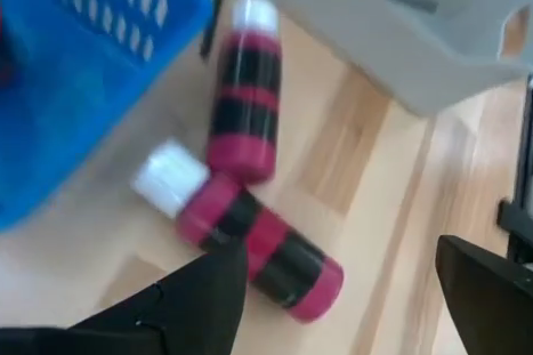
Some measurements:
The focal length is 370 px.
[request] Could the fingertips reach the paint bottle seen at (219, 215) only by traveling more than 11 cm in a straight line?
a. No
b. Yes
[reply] a
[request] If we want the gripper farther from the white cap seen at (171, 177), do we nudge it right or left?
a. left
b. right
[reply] b
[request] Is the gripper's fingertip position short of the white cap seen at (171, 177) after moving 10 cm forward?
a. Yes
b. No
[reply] b
